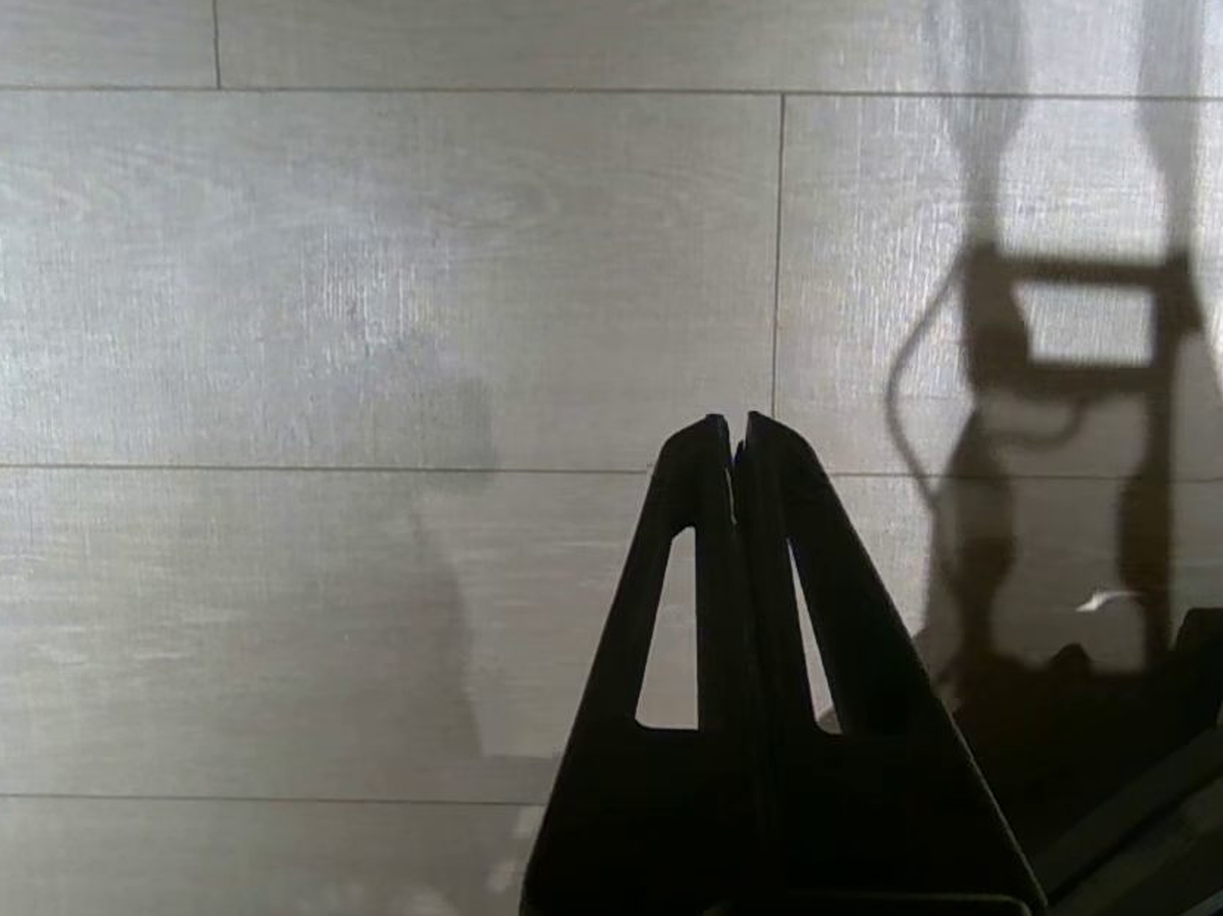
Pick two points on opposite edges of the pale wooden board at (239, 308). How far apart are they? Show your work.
Real size ≈ 19.1 cm
Edge pixels: (238, 465), (241, 95)
Size in the image = √((241 - 238)² + (465 - 95)²) = 370 px
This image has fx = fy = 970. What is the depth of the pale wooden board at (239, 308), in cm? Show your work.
Distance from the camera = focal length × real size / size in the image = 970 × 19.1 / 370 = 50.1 cm
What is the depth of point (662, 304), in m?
0.502
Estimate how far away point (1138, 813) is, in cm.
36.2
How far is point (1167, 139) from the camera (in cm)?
48.3
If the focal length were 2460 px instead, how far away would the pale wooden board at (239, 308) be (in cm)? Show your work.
Distance from the camera = focal length × real size / size in the image = 2460 × 19.1 / 370 = 127.0 cm
